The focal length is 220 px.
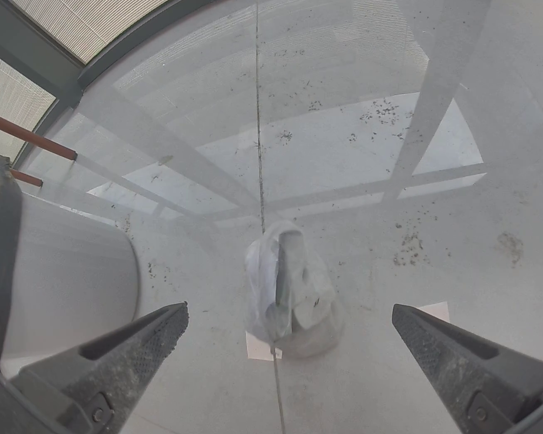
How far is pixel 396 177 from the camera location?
20.6 cm

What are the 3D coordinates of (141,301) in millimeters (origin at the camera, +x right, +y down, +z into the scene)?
(-192, 125, 286)

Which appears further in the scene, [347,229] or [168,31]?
[168,31]

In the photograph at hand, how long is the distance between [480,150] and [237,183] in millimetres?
301

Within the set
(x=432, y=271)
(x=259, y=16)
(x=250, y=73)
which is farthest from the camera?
(x=259, y=16)

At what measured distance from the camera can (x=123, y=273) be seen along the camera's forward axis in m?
0.275

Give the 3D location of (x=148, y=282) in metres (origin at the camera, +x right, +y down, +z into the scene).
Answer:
(-0.180, 0.096, 0.290)

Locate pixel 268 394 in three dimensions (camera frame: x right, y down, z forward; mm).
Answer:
(-7, 193, 198)

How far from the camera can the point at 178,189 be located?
30.8 cm

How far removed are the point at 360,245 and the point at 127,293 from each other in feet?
1.020

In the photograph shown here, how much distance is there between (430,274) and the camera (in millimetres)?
173

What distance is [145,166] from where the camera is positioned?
351 mm

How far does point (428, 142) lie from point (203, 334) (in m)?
0.348

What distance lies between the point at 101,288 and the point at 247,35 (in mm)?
507

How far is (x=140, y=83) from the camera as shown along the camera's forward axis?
0.455 meters

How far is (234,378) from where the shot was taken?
0.215m

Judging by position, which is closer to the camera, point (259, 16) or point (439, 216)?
point (439, 216)

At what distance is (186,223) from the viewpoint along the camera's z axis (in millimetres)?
287

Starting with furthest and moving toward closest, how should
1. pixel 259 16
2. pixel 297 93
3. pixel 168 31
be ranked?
pixel 168 31, pixel 259 16, pixel 297 93

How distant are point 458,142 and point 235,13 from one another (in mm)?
565

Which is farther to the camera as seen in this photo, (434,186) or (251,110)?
(251,110)

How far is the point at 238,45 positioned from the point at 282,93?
0.194 m

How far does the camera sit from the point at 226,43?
14.70 inches
